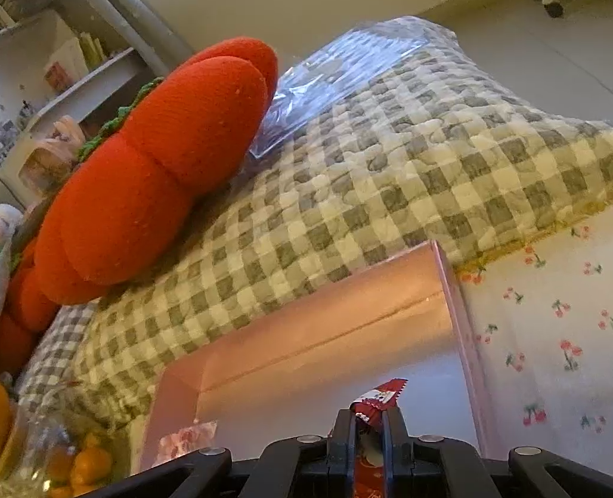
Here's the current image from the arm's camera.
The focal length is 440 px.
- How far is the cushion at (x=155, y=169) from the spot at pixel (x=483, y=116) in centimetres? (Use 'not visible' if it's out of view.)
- 26.8 centimetres
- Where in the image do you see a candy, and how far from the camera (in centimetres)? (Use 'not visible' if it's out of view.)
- (x=367, y=455), 11.4 centimetres
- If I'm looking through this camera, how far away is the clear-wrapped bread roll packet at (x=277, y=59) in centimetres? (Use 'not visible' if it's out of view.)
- not visible
